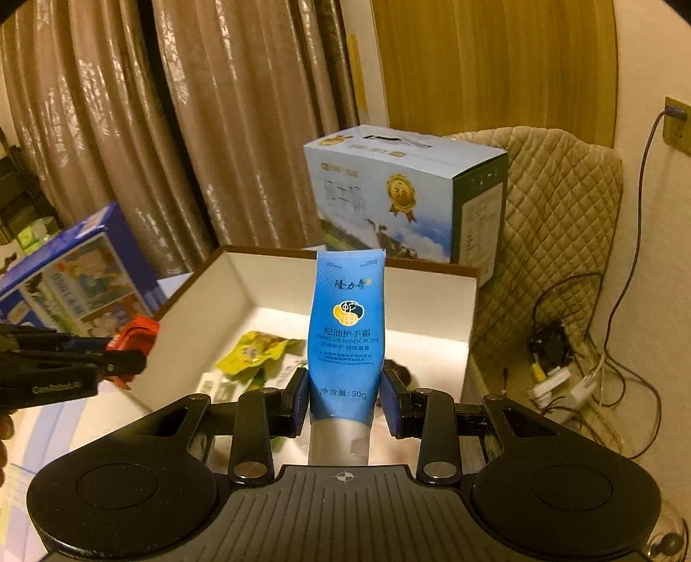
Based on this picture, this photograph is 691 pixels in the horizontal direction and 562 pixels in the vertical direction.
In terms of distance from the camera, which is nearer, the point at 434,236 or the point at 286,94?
the point at 434,236

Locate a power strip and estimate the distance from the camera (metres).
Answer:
(557, 376), 0.584 metres

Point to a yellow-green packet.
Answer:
[255,350]

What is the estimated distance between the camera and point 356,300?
0.554 feet

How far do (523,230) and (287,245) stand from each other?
4.122 ft

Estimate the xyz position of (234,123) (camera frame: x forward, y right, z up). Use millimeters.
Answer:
(1177, -476, 750)

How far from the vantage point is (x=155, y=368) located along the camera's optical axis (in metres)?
0.341

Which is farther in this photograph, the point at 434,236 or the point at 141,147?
the point at 141,147

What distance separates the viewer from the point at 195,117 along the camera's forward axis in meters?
1.127

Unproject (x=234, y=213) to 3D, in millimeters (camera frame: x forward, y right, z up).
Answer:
(1467, -538, 414)

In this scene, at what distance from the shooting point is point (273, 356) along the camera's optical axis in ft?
1.215

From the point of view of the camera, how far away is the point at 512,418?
77 mm

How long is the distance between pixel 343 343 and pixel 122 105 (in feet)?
5.229

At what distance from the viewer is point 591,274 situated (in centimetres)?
56.9

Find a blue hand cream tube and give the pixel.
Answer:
[347,329]

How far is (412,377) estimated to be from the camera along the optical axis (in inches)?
14.39

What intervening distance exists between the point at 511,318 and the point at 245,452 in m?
0.700

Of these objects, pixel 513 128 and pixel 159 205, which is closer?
pixel 513 128

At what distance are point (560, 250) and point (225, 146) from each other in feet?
4.426

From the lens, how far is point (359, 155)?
0.374 m

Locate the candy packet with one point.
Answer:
(134, 342)
